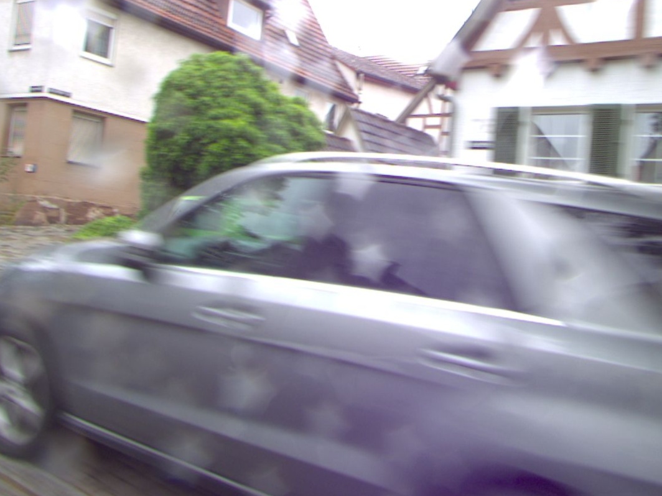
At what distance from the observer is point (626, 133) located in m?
8.59

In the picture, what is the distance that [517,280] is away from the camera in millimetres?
2036

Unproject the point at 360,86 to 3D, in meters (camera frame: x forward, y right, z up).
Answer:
(25.21, 1.26, 6.44)

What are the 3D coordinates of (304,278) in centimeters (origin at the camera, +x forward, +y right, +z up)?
(256, -10, -12)

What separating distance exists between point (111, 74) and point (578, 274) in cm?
1682

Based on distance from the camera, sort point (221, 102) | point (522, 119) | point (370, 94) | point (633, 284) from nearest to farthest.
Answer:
1. point (633, 284)
2. point (522, 119)
3. point (221, 102)
4. point (370, 94)

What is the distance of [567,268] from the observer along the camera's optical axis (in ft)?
6.52

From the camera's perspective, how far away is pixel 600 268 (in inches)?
76.4

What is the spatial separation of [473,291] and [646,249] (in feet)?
1.90

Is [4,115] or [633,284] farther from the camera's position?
[4,115]

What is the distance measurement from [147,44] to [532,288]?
57.2 feet

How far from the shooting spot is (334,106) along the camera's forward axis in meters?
25.3

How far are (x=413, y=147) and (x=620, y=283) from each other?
17.1m

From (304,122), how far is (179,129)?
299cm

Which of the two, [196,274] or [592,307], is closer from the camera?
[592,307]

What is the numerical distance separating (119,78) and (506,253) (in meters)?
16.7

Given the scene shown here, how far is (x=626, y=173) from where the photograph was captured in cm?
869

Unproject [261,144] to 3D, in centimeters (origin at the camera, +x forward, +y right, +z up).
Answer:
(1187, -130, 191)

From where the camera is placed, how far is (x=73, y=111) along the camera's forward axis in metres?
16.2

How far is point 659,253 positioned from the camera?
6.05 feet

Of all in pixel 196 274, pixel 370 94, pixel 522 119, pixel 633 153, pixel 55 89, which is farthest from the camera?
pixel 370 94

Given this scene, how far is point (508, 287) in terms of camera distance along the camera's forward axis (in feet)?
6.62

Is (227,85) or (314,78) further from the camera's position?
(314,78)
